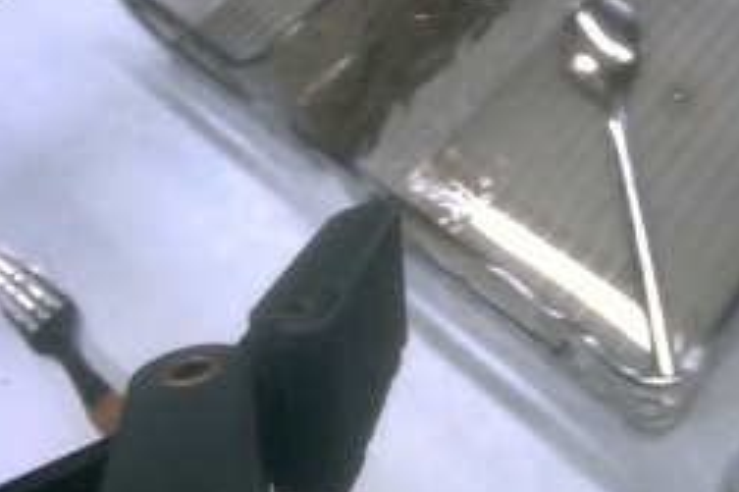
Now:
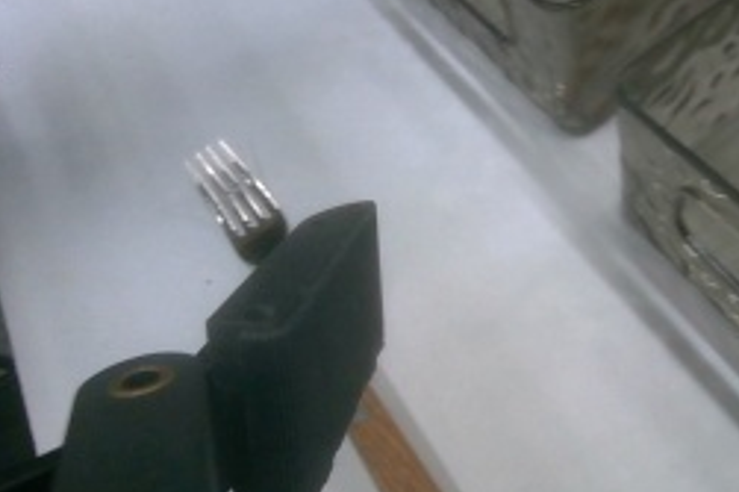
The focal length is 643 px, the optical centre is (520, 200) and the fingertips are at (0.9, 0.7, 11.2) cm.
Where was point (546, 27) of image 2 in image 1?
[260, 82]
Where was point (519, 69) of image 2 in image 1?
[269, 121]
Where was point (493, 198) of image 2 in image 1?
[265, 241]
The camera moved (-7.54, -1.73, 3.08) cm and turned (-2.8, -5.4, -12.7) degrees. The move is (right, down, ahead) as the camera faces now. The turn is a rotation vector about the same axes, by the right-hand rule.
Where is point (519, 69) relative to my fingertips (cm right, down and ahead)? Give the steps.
In image 1: (269, 121)
Lens distortion: small
Without the rotation = (269, 121) rotated by (2.8, 5.4, 12.7) degrees = (360, 46)
Disparity in x = 360 - 519 = -159 px
Pixels from centre = 360 - 520 = -160 px
Depth = (focal length * move right - pixels from centre * move ahead) / disparity = (643 * (-7.54) - (-160) * 3.08) / (-159) = (-4848.22 - (-492.8)) / (-159) = -4355.42 / (-159) = 27.4 cm
Right of the camera = (x - centre x) * depth / focal length = (519 - 520) * 27.4 / 643 = 0.0 cm
Down from the camera = (y - centre y) * depth / focal length = (69 - 200) * 27.4 / 643 = -5.6 cm
Offset = (right, down, depth) - fingertips = (0.0, -5.6, 27.4) - (0.9, 0.7, 11.2) = (-0.9, -6.3, 16.2) cm
Between the fingers? no
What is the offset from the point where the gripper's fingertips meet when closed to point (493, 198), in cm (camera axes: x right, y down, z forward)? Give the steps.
In image 1: (265, 241)
Lens distortion: small
Without the rotation = (265, 241) rotated by (2.8, 5.4, 12.7) degrees = (333, 160)
Disparity in x = 333 - 493 = -160 px
Pixels from centre = 333 - 520 = -187 px
Depth = (focal length * move right - pixels from centre * move ahead) / disparity = (643 * (-7.54) - (-187) * 3.08) / (-160) = (-4848.22 - (-575.96)) / (-160) = -4272.26 / (-160) = 26.7 cm
Right of the camera = (x - centre x) * depth / focal length = (493 - 520) * 26.7 / 643 = -1.1 cm
Down from the camera = (y - centre y) * depth / focal length = (198 - 200) * 26.7 / 643 = -0.1 cm
Offset = (right, down, depth) - fingertips = (-1.1, -0.1, 26.7) - (0.9, 0.7, 11.2) = (-2.0, -0.8, 15.5) cm
Between the fingers? no
